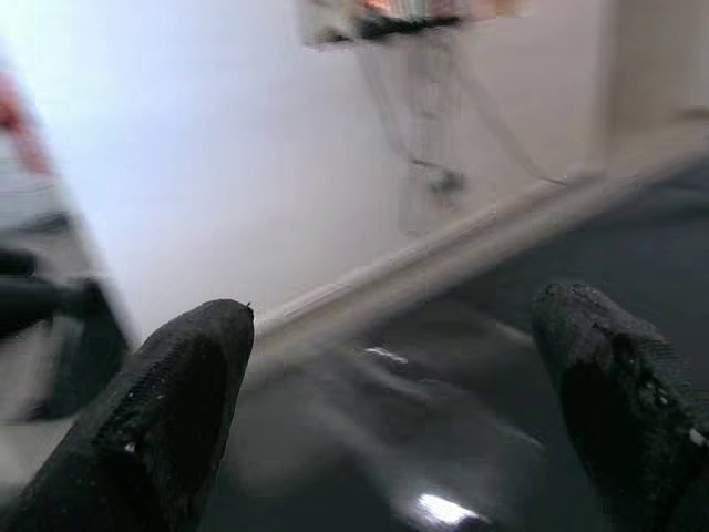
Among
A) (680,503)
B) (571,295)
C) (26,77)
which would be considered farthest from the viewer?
(26,77)

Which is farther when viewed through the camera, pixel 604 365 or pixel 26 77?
pixel 26 77

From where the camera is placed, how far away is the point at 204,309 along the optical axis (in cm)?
9.2

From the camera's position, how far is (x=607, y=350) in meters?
0.07

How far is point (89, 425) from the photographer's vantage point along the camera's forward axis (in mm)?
62

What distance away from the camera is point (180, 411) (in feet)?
0.23

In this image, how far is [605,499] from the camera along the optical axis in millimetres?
76

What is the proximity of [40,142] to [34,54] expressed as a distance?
17.3cm

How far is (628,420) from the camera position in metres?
0.07

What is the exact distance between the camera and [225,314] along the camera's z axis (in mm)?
93

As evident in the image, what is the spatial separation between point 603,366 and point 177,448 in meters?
0.07

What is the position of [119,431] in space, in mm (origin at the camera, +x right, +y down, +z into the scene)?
(-32, 22, 60)

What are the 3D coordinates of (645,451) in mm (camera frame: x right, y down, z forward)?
(42, 27, 66)

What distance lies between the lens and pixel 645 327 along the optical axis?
7.5 cm

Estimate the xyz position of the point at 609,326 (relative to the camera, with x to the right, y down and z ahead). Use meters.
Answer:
(0.043, 0.010, 0.076)

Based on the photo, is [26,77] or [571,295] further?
[26,77]

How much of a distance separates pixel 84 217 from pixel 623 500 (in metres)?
1.15

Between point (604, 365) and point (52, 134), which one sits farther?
point (52, 134)

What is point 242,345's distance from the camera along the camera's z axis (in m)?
0.10

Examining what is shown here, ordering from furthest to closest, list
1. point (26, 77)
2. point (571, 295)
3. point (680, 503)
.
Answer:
point (26, 77) > point (571, 295) > point (680, 503)

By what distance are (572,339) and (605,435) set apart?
0.68 inches

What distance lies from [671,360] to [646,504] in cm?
2.1
